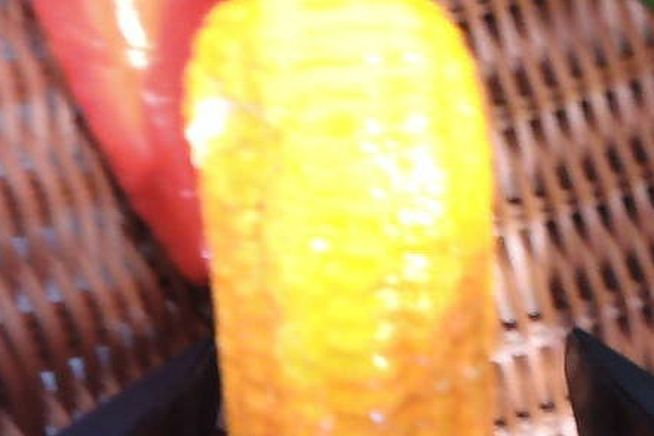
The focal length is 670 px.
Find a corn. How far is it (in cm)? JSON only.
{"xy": [337, 128], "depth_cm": 9.0}
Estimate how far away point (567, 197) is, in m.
0.14
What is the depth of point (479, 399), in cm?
10.4
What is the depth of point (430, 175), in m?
0.09
